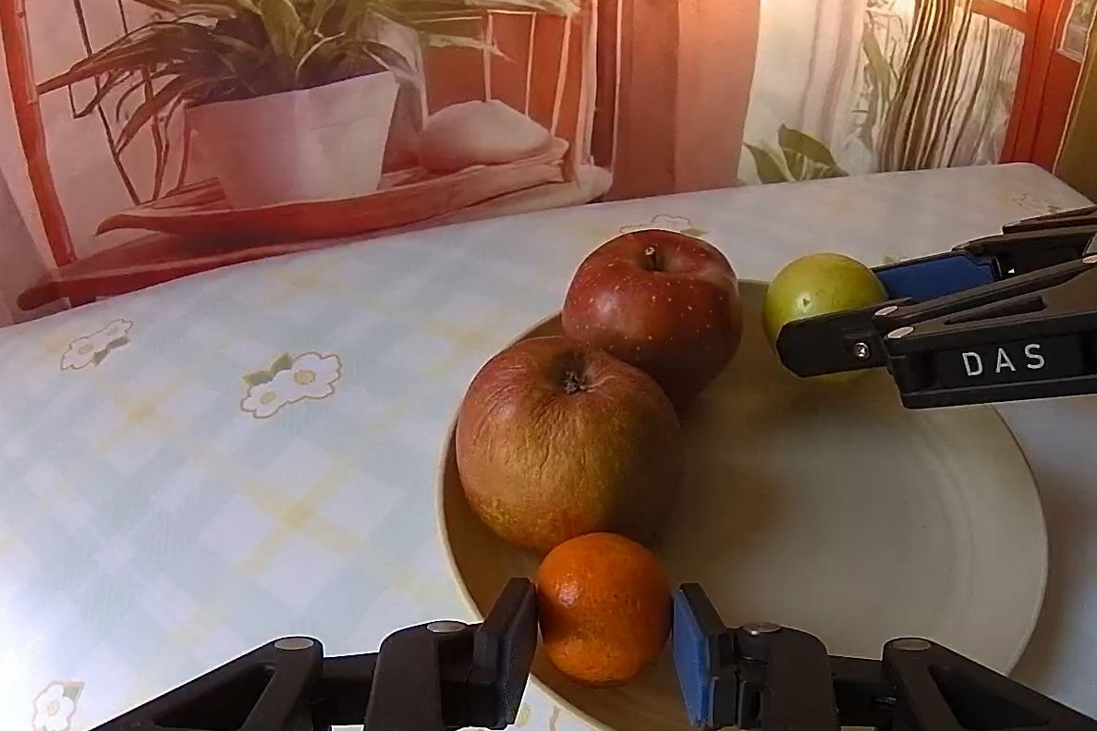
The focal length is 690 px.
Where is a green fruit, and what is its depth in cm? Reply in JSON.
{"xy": [816, 285], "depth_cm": 22.4}
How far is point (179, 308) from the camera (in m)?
0.31
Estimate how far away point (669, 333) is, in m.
0.21
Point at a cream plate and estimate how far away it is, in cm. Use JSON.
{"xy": [852, 518], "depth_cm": 21.9}
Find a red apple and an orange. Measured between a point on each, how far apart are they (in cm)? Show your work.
Red apple: at (652, 298), depth ~ 21.2 cm
Orange: at (601, 590), depth ~ 14.8 cm
Offset across the image ~ 7.8 cm
Depth offset = 21.2 - 14.8 = 6.4 cm
Straight-line distance = sqrt(offset across the image**2 + depth offset**2) = sqrt(7.8**2 + 6.4**2) = 10.1 cm
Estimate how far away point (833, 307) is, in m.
0.22
